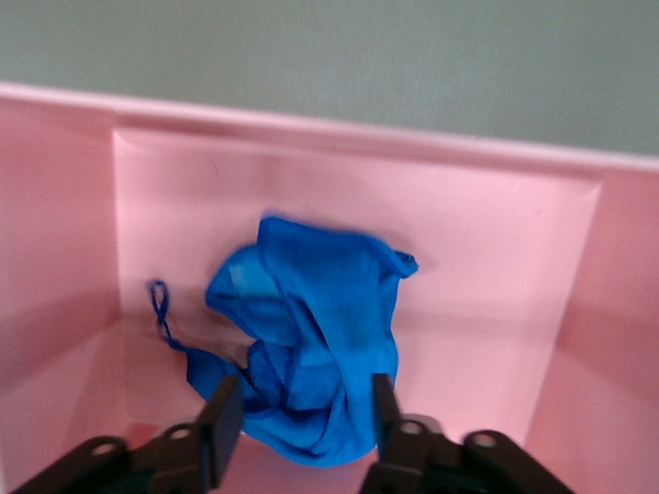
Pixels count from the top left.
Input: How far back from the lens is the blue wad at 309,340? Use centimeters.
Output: Roughly 24.2 cm
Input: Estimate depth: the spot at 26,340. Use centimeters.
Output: Roughly 19.6 cm
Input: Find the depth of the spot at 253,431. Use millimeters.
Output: Roughly 267 mm
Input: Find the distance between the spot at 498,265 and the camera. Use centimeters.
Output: Roughly 25.8 cm
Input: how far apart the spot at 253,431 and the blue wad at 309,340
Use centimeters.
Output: Roughly 8.2 cm
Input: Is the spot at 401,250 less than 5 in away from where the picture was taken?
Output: No
